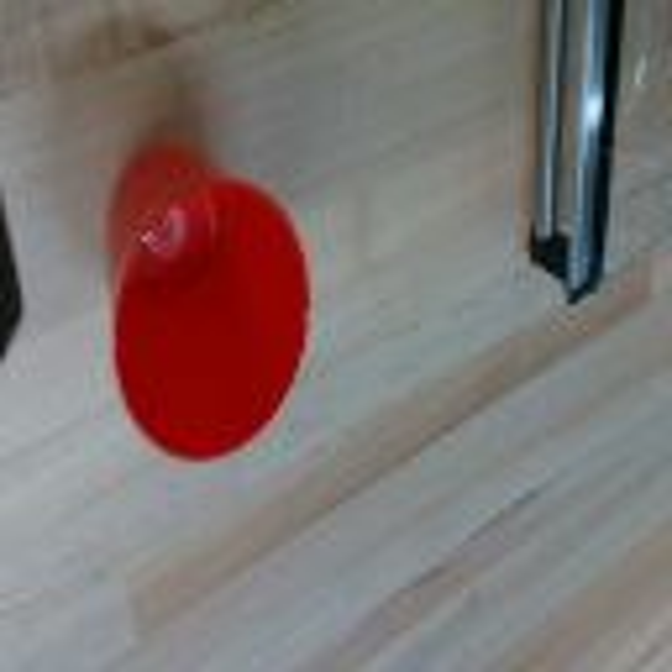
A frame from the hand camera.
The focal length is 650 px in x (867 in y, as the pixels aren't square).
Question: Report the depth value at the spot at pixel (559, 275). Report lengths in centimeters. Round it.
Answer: 39 cm

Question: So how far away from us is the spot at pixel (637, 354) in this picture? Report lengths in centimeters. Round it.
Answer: 51 cm

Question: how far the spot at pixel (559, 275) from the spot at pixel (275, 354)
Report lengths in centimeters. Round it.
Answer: 21 cm

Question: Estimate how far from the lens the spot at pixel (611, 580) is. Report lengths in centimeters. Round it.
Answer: 58 cm

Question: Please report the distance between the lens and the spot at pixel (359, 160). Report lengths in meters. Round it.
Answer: 0.34 m

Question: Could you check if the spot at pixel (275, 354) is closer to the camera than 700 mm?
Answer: yes

